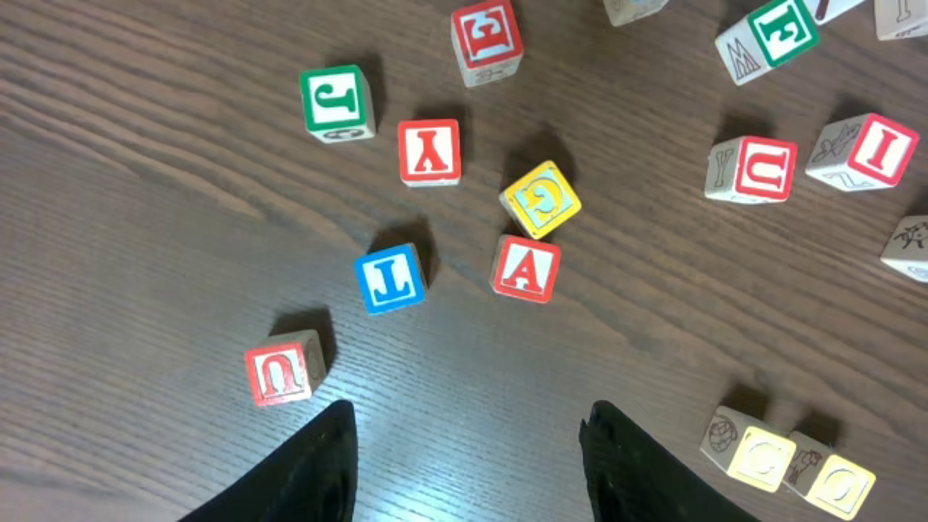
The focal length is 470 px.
Which way, left or right in the image, would the yellow cube @ (x=540, y=200) be shoved if the blue-faced cube @ (x=387, y=268) were pushed straight into it?
A. right B. left
A. right
Which is nearer the left edge of the frame, the yellow cube @ (x=540, y=200) or the blue-faced cube @ (x=387, y=268)?
A. the blue-faced cube B. the yellow cube
A. the blue-faced cube
